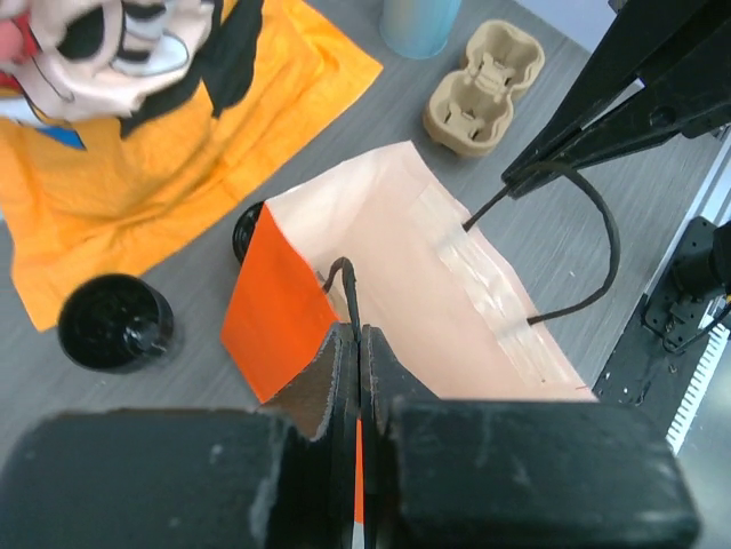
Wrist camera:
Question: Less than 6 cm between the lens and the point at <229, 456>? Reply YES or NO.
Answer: YES

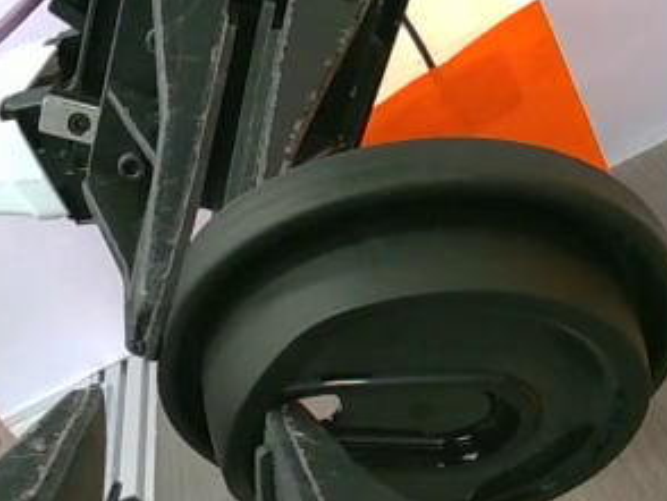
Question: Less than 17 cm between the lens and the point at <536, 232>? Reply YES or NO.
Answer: YES

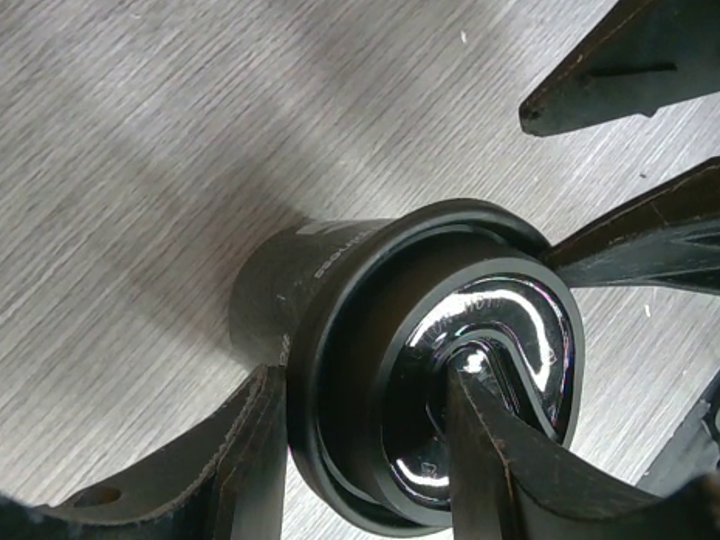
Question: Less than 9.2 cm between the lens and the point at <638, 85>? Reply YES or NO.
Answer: NO

